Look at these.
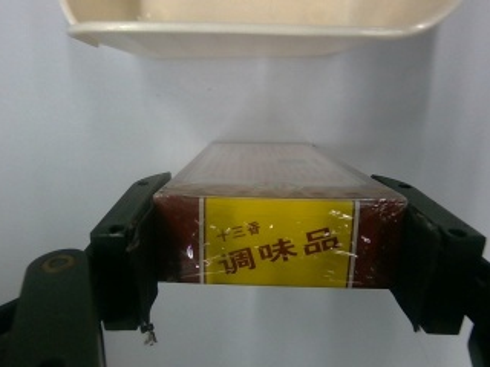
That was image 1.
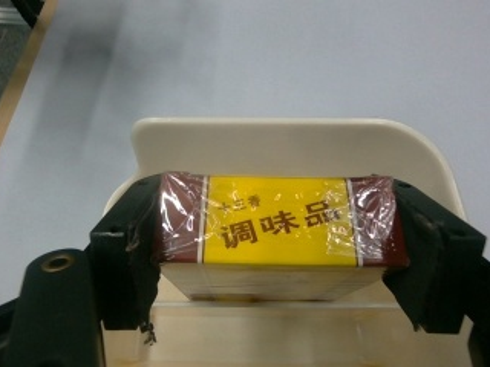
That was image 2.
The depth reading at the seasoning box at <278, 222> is 66 mm.
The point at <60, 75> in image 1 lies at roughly 193 mm from the camera.
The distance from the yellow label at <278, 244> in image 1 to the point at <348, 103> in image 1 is 145 mm.
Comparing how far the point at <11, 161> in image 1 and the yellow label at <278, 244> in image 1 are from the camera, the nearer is the yellow label at <278, 244> in image 1.
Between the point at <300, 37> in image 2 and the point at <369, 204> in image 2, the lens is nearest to the point at <369, 204> in image 2.
